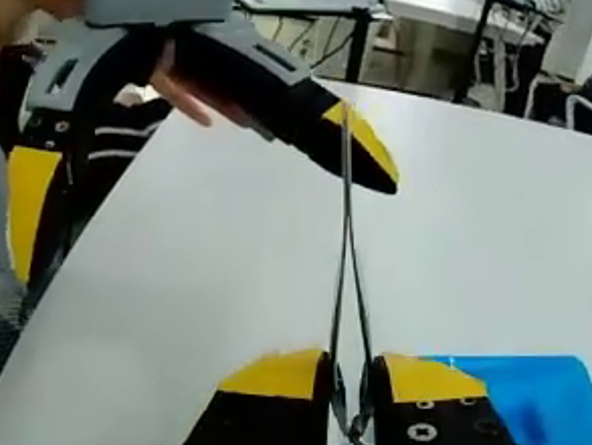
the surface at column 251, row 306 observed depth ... 300 mm
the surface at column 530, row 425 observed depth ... 228 mm
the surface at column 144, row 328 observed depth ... 270 mm
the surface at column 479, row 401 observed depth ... 82 mm
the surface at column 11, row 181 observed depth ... 124 mm
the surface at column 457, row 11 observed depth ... 1981 mm
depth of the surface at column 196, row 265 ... 322 mm
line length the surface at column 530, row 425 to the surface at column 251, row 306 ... 209 mm
